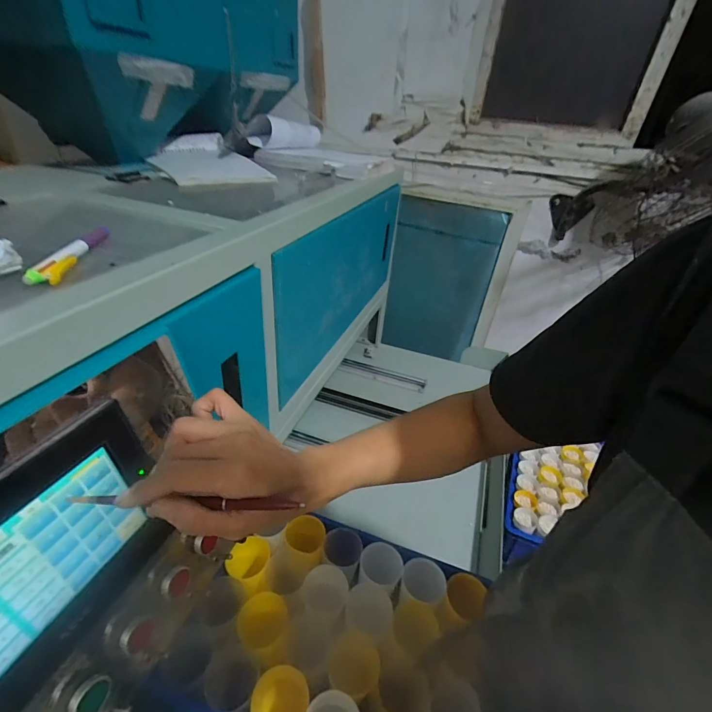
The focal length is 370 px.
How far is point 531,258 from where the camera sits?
1430 mm

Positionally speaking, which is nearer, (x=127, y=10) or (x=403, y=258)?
(x=127, y=10)

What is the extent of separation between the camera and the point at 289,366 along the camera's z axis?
667mm

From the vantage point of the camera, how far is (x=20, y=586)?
0.237m

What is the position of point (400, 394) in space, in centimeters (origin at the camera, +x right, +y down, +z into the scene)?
(13.3, 11.3, 109.5)

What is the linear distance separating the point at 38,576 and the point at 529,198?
59.30 inches

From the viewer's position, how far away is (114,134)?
62.9 cm

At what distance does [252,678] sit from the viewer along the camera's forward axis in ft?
1.613

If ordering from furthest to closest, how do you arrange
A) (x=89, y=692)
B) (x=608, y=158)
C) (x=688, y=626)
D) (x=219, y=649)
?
(x=608, y=158)
(x=219, y=649)
(x=89, y=692)
(x=688, y=626)

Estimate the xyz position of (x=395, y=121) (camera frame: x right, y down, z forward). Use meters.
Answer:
(0.131, -0.789, 1.244)

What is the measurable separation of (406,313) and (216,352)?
1.172 meters

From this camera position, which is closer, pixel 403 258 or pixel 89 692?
pixel 89 692

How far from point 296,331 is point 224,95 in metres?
0.467

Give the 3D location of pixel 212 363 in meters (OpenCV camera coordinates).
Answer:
(-0.167, 0.008, 0.430)

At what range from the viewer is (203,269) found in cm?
39.0

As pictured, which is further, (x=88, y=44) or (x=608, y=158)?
(x=608, y=158)

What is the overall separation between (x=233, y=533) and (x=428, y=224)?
51.80 inches

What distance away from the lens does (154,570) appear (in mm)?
344

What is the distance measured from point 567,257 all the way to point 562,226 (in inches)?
4.76

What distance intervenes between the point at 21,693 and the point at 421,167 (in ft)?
4.805

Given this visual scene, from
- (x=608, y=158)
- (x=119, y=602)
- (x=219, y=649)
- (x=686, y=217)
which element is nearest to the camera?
(x=119, y=602)

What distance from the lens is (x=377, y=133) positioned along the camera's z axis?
4.183ft

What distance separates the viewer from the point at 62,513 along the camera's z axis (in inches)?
10.17
